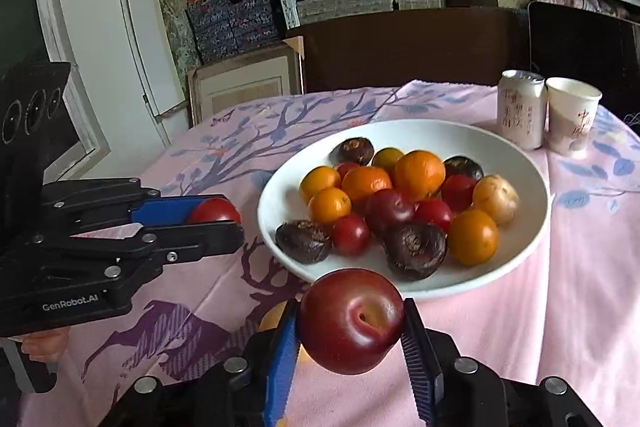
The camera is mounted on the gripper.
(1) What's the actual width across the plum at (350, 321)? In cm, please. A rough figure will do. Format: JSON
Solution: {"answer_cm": 4}
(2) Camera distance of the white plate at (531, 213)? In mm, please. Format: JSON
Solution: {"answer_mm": 217}
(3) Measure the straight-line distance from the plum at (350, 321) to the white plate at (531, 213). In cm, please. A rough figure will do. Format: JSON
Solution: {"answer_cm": 19}
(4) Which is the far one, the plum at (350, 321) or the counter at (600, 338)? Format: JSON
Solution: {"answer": "counter"}
